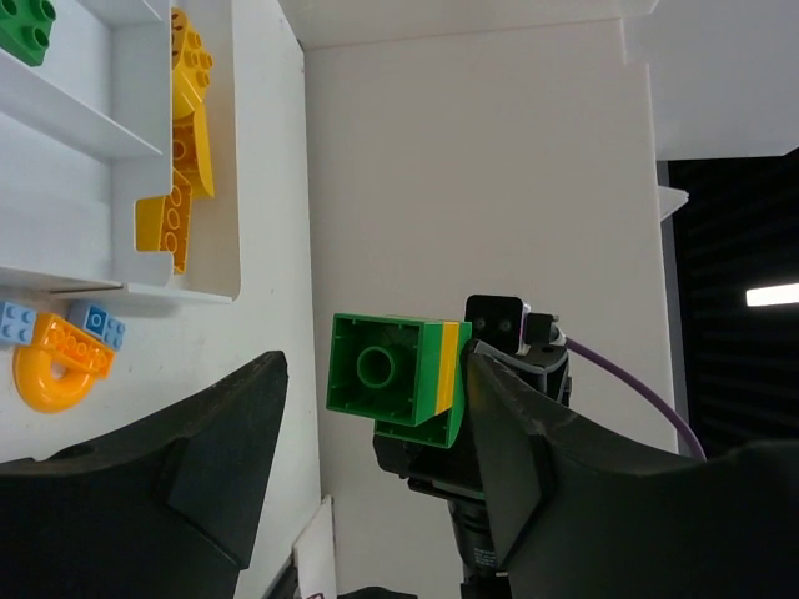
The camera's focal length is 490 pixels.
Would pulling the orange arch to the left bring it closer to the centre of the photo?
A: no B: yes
A
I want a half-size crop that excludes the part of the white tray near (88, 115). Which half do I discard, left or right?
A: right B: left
B
